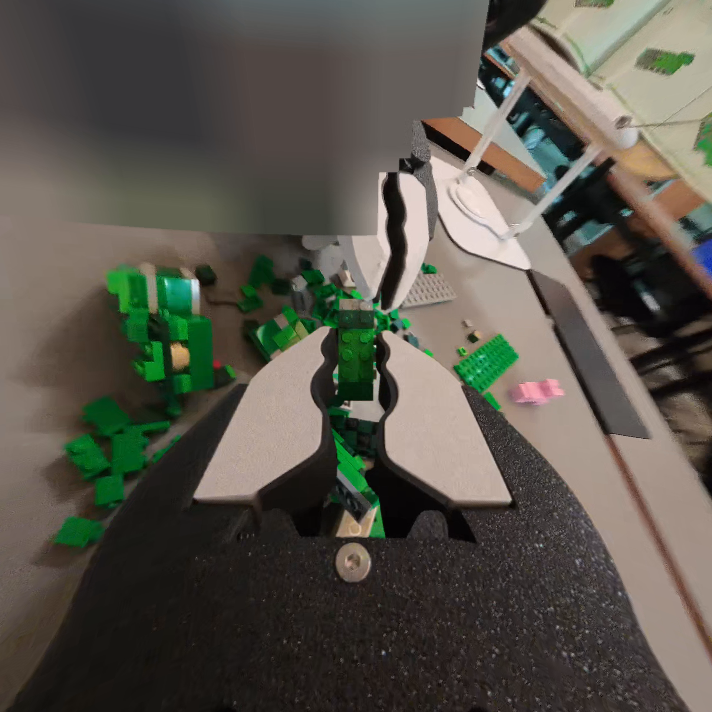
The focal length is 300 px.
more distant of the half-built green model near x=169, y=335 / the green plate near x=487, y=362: the green plate
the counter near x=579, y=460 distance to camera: 0.275 meters
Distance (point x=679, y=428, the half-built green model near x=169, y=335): 3.408 meters
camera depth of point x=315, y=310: 0.213 meters
